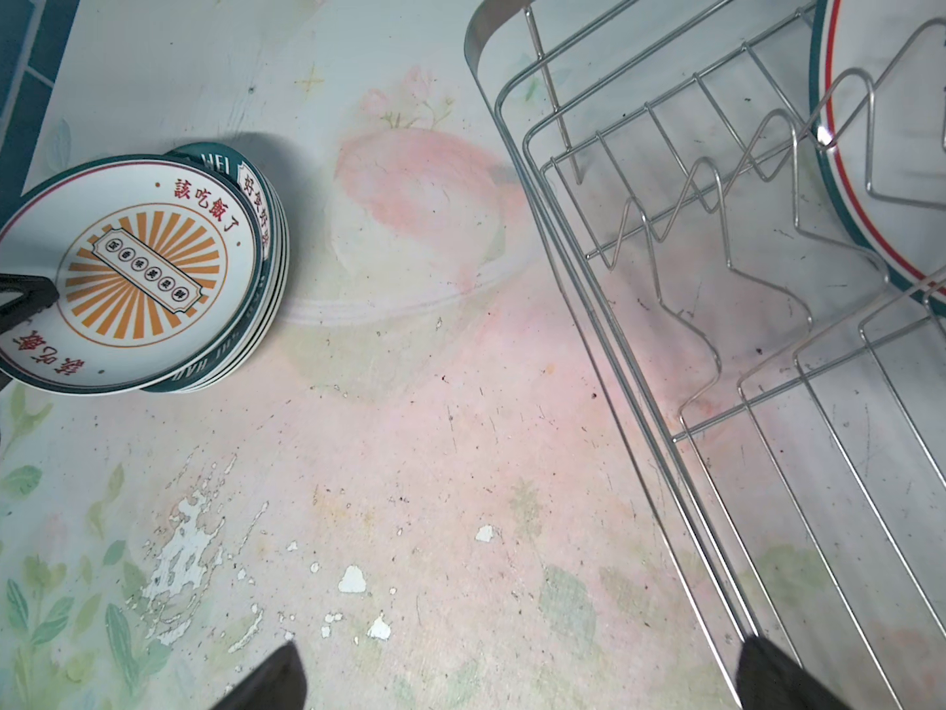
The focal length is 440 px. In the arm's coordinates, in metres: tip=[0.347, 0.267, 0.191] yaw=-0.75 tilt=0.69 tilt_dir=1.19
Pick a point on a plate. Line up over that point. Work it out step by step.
Plate: at (141, 233)
Spot straight below the gripper: (595, 553)
Offset right in the picture ~ -0.339 m
Offset up in the picture ~ 0.220 m
Picture right, in the arm's axes = (cos(yaw), sin(yaw)) = (cos(-0.75), sin(-0.75)) = (0.732, -0.682)
Picture up, in the arm's axes = (-sin(yaw), cos(yaw)) = (0.682, 0.732)
Move = offset right * picture right + offset up * picture up = -0.339 * (0.732, -0.682) + 0.220 * (0.682, 0.732) = (-0.098, 0.392) m
New position = tip + move = (0.347, 0.267) + (-0.098, 0.392) = (0.249, 0.659) m
Length of the move = sqrt((-0.098)**2 + 0.392**2) = 0.404 m
Lined up already (within 0.02 m)? 0.404 >= 0.02, so no
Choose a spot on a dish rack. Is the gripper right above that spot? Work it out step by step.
Dish rack: at (882, 465)
Spot straight below the gripper: (595, 553)
Offset right in the picture ~ 0.150 m
Offset up in the picture ~ 0.046 m
Picture right, in the arm's axes = (cos(yaw), sin(yaw)) = (cos(-0.75), sin(-0.75)) = (0.732, -0.682)
Picture up, in the arm's axes = (-sin(yaw), cos(yaw)) = (0.682, 0.732)
Move = offset right * picture right + offset up * picture up = 0.150 * (0.732, -0.682) + 0.046 * (0.682, 0.732) = (0.141, -0.069) m
New position = tip + move = (0.347, 0.267) + (0.141, -0.069) = (0.488, 0.198) m
Length of the move = sqrt(0.141**2 + (-0.069)**2) = 0.157 m
Lined up (within 0.02 m)? 0.157 >= 0.02, so no
